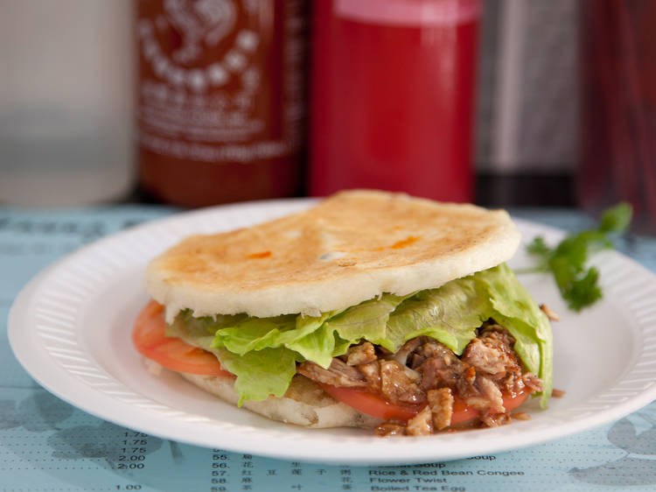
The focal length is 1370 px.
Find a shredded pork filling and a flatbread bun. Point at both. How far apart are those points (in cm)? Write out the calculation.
Shredded pork filling: at (434, 377), depth ≈ 43.4 cm
Flatbread bun: at (332, 256), depth ≈ 45.3 cm
Offset across the image ≈ 5.0 cm
Depth offset = 45.3 - 43.4 = 1.9 cm
Straight-line distance = sqrt(offset across the image^2 + depth offset^2) = sqrt(5.0^2 + 1.9^2) = 5.3 cm
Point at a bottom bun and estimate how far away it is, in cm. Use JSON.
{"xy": [291, 404], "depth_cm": 43.4}
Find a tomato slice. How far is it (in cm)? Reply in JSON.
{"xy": [409, 410], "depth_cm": 43.2}
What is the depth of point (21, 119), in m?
0.684
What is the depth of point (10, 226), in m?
0.652
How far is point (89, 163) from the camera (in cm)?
70.1
